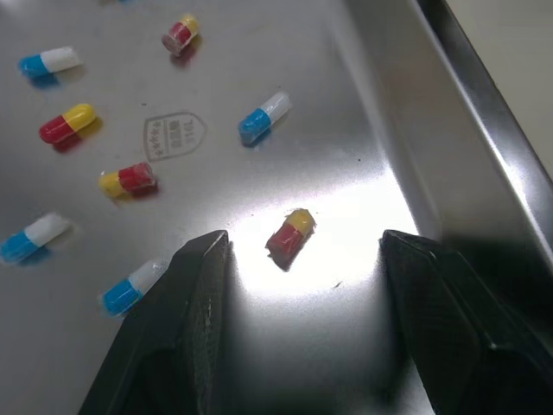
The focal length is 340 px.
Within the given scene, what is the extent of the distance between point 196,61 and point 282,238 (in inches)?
3.24

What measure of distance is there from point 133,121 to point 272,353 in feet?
0.308

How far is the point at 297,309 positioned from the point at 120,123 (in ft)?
0.301

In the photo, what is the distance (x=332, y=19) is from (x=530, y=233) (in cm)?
10.8

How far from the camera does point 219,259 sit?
0.327ft

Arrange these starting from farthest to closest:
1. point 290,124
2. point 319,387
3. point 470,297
point 290,124
point 319,387
point 470,297

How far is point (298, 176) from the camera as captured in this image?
0.112 meters

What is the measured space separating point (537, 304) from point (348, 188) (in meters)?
0.057

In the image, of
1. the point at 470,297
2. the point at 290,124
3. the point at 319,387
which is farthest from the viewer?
the point at 290,124

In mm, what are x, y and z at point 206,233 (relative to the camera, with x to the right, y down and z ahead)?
(-22, 8, 106)

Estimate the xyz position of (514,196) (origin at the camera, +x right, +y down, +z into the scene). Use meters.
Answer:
(0.054, -0.003, 0.076)

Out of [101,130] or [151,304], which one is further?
[101,130]

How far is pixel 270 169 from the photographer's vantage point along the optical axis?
113mm

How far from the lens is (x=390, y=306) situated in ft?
0.309

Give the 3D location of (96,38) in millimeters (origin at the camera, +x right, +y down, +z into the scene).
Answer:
(-76, -71, 141)

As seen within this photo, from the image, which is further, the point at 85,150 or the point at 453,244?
the point at 85,150

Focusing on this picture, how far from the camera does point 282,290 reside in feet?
0.323

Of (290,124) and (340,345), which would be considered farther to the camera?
(290,124)

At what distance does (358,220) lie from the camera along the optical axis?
0.343ft

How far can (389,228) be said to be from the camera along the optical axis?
0.102 m

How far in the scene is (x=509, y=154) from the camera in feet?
0.263

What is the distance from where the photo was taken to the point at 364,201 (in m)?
0.107

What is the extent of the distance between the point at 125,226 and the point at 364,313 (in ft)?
0.256
